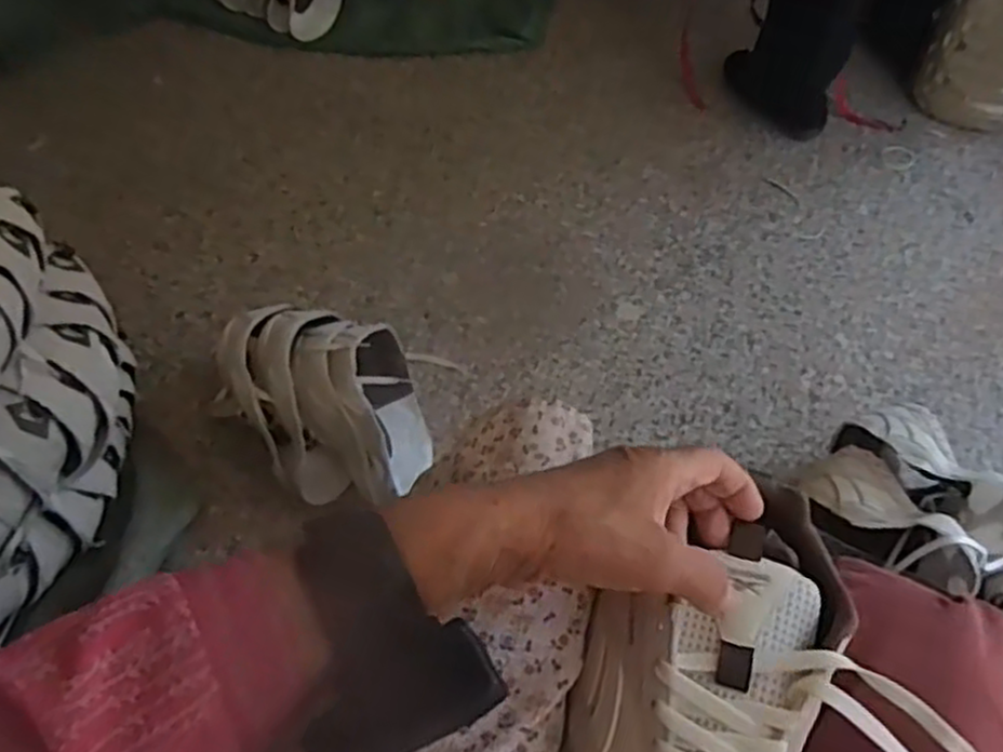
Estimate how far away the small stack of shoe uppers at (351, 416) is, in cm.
92.4
